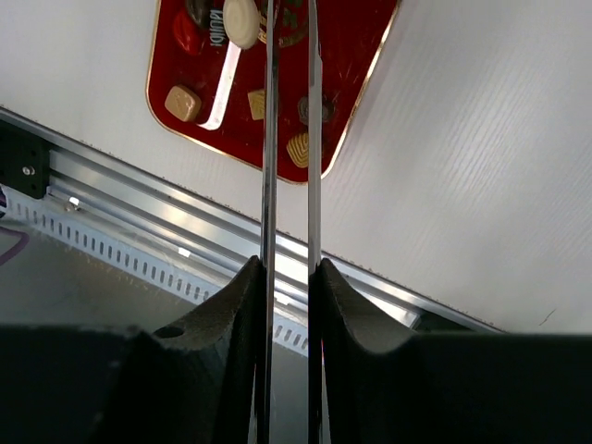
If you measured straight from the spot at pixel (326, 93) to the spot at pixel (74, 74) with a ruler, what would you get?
About 23.7 centimeters apart.
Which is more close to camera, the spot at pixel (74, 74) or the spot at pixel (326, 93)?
The spot at pixel (326, 93) is in front.
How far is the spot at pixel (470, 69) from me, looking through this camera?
The camera is 25.1 centimeters from the spot at pixel (470, 69).
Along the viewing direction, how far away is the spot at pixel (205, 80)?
Roughly 30.0 centimeters from the viewpoint.
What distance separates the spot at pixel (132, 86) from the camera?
The spot at pixel (132, 86) sits about 32.1 centimeters away.
